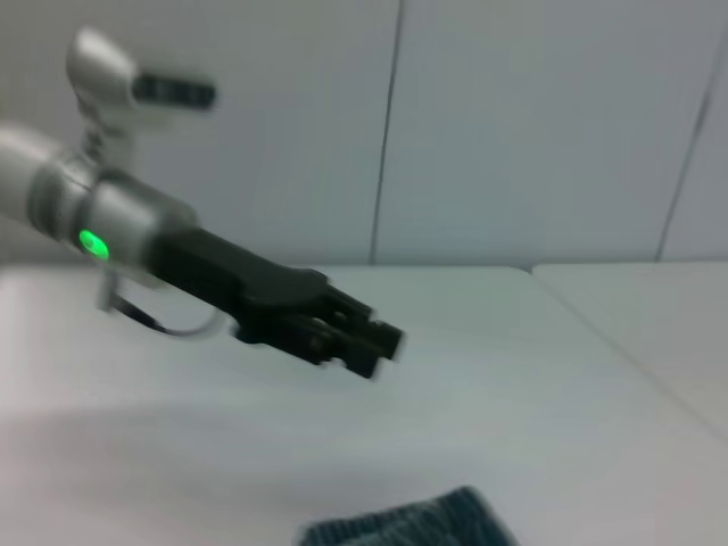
[request] Please tell me whether the surface at (364, 156) or the shorts @ (408, 528) is farther from the camera.
[reply] The surface at (364, 156)
[request] Please report the distance between the lens and the surface at (339, 207).
[reply] 816 mm
[request] dist the shorts @ (408, 528) to the surface at (167, 137)?
[reply] 493 mm
[request] i need the depth for the surface at (448, 473)
[reply] 497 mm
[request] Which of the surface at (179, 451) or the surface at (605, 284) is the shorter distance from the camera?
[reply] The surface at (179, 451)
[request] Report the depth value at the surface at (167, 137).
[reply] 738 mm
[request] Could you estimate how far the surface at (513, 36) is from the camera?
[reply] 761 mm
